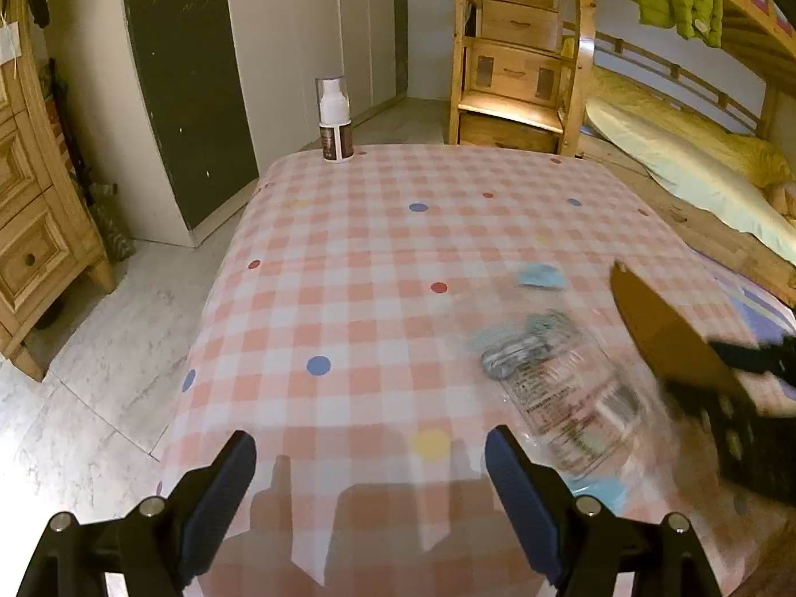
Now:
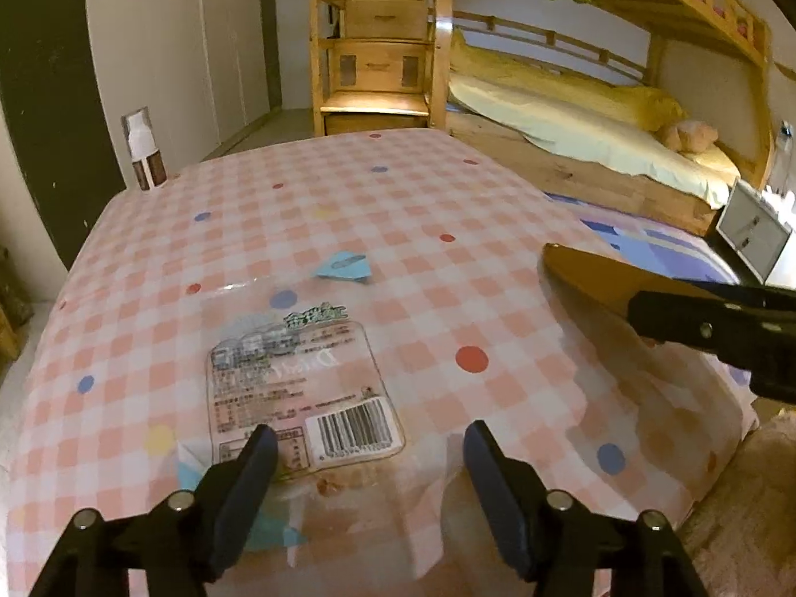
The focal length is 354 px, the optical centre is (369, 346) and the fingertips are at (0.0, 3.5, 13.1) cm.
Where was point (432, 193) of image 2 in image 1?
[625, 242]
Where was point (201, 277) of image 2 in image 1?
[444, 276]
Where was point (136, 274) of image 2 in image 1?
[357, 253]
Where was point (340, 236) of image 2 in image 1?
[566, 269]
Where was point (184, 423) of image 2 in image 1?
[463, 432]
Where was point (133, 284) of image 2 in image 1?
[357, 264]
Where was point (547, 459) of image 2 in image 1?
[703, 502]
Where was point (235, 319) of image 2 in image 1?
[496, 331]
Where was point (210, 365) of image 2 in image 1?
[483, 375]
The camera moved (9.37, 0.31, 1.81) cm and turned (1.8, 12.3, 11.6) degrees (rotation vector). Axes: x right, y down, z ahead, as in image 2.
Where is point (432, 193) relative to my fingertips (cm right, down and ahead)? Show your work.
In image 1: (625, 242)
Lens distortion: too large to triangulate
Depth ≈ 26.3 cm
Right of the camera ≈ 5.1 cm
Down from the camera ≈ -12.3 cm
Offset = (right, down, depth) − fingertips = (5.1, -12.3, 26.3) − (0.0, 3.5, 13.1) = (5.1, -15.8, 13.2) cm
Between the fingers? no
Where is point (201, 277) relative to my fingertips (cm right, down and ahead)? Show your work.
In image 1: (444, 276)
Lens distortion: too large to triangulate
Depth ≈ 19.5 cm
Right of the camera ≈ -10.2 cm
Down from the camera ≈ -4.2 cm
Offset = (right, down, depth) − fingertips = (-10.2, -4.2, 19.5) − (0.0, 3.5, 13.1) = (-10.2, -7.7, 6.4) cm
Between the fingers? no
